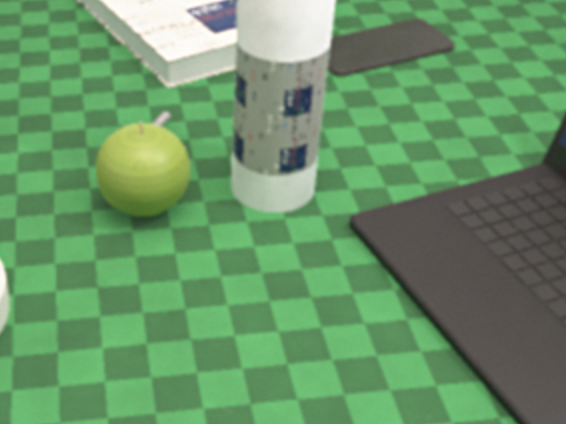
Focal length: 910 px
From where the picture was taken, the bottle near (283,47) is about 0.714 m away.
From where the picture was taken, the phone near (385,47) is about 1.047 m away.
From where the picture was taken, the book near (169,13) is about 1.038 m away.
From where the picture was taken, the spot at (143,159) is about 0.749 m away.
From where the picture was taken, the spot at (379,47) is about 1.047 m away.
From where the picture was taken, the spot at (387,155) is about 0.895 m away.
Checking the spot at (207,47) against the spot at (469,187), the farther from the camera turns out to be the spot at (207,47).
